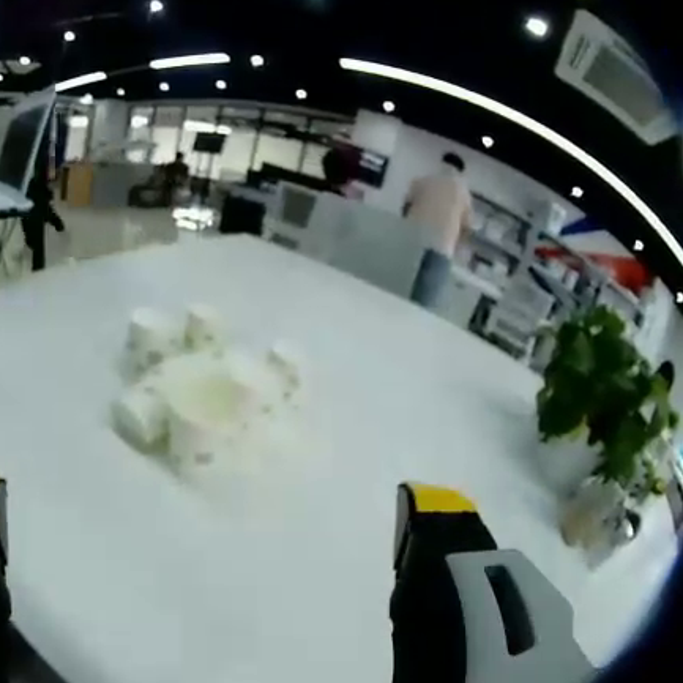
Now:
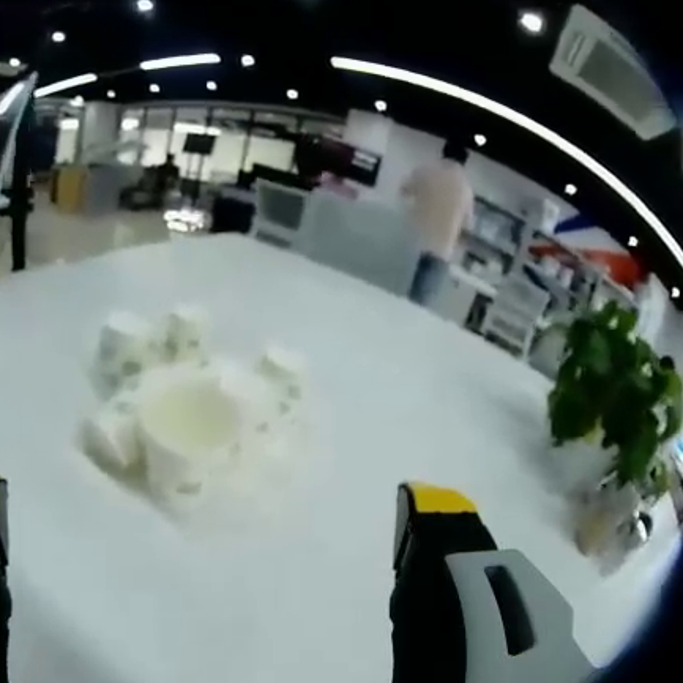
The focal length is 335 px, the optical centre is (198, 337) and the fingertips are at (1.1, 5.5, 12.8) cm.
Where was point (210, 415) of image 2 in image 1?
[224, 396]
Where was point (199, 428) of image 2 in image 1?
[215, 406]
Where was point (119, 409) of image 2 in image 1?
[146, 391]
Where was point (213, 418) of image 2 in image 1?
[226, 399]
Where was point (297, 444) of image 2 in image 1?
[300, 429]
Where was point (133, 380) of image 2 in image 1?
[156, 368]
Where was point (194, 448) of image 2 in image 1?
[210, 423]
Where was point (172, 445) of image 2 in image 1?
[194, 418]
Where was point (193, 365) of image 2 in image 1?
[208, 355]
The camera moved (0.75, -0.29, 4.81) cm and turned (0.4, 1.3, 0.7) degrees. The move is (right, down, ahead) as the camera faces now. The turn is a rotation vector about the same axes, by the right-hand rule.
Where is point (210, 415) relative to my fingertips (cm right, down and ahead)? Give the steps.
In image 1: (224, 396)
Lens distortion: small
Corrected for the turn = (224, 396) rotated by (-0.4, -1.3, -0.7) degrees = (217, 398)
Parallax in y = 398 - 415 = -17 px
Pixels from centre = 398 - 337 = 61 px
Depth = (focal length × move down - pixels from centre × move ahead) / parallax = (335 × (-0.29) - 61 × 4.81) / (-17) = (-97.15 - 293.41) / (-17) = -390.56 / (-17) = 23.0 cm
Right of the camera = (x - centre x) × depth / focal length = (210 - 198) × 23.0 / 335 = 0.8 cm
Down from the camera = (y - centre y) × depth / focal length = (415 - 337) × 23.0 / 335 = 5.4 cm
Offset = (right, down, depth) - fingertips = (0.8, 5.4, 23.0) - (1.1, 5.5, 12.8) = (-0.3, -0.1, 10.2) cm
If I closed now, would that point be between the fingertips? no
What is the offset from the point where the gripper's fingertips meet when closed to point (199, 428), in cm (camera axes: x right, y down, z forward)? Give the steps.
In image 1: (215, 406)
Lens distortion: small
Corrected for the turn = (215, 406) rotated by (-0.4, -1.3, -0.7) degrees = (208, 408)
Parallax in y = 408 - 428 = -20 px
Pixels from centre = 408 - 337 = 71 px
Depth = (focal length × move down - pixels from centre × move ahead) / parallax = (335 × (-0.29) - 71 × 4.81) / (-20) = (-97.15 - 341.51) / (-20) = -438.66 / (-20) = 21.9 cm
Right of the camera ≈ 0.1 cm
Down from the camera ≈ 6.1 cm
Offset = (right, down, depth) - fingertips = (0.1, 6.1, 21.9) - (1.1, 5.5, 12.8) = (-1.0, 0.6, 9.1) cm
If I closed now, would that point be between the fingertips? no
